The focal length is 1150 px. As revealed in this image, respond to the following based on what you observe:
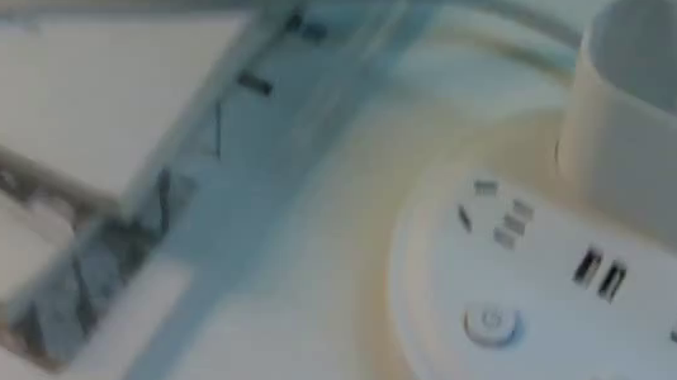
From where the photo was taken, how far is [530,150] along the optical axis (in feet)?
1.229

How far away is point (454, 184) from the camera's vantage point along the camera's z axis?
36.9cm

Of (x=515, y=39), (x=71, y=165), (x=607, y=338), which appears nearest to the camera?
(x=607, y=338)

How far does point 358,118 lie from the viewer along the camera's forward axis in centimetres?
41.7

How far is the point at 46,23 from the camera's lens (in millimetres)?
393

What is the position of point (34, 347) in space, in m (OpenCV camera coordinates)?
(-0.095, 0.050, 0.372)

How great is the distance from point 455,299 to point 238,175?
99 millimetres

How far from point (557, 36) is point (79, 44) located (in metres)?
0.176

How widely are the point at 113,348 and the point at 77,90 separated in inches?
3.31

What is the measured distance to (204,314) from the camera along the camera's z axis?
14.94 inches

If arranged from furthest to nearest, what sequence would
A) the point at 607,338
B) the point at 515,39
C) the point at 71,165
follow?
the point at 515,39, the point at 71,165, the point at 607,338

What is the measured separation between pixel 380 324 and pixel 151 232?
84 millimetres

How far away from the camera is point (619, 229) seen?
359mm

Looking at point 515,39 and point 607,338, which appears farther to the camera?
point 515,39

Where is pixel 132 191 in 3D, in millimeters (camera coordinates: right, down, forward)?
(-65, 1, 370)

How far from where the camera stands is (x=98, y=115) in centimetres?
37.6

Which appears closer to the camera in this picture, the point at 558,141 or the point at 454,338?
the point at 454,338

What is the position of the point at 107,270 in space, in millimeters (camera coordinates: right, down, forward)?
(-76, 27, 385)

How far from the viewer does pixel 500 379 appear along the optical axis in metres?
0.335

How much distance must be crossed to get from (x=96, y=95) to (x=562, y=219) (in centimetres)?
15.5

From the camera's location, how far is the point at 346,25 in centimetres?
43.4

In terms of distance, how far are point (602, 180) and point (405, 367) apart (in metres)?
0.084

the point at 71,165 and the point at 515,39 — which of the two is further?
the point at 515,39
